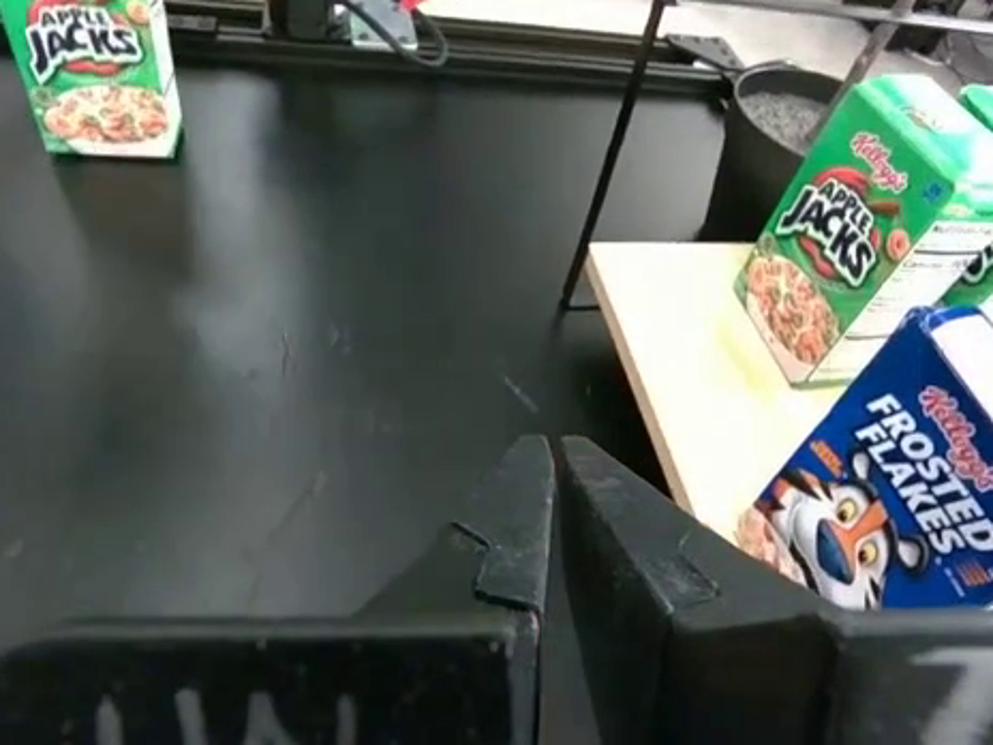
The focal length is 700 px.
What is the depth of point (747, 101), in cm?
43.9
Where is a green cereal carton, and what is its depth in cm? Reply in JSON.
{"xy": [912, 185], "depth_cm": 26.4}
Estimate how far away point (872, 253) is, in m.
0.284
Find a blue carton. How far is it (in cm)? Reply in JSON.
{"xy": [944, 502], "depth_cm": 18.3}
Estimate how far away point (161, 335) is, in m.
0.350
